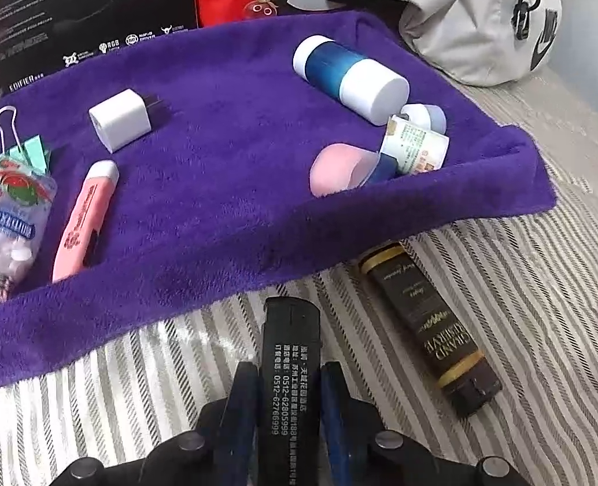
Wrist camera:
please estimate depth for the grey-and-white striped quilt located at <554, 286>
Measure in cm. 15 centimeters
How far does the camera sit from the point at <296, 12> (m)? 0.30 meters
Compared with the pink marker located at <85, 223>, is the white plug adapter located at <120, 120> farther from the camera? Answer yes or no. yes
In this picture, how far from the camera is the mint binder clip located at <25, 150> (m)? 0.17 meters
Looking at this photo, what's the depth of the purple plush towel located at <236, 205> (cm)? 16 centimeters
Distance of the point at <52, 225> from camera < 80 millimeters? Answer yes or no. no
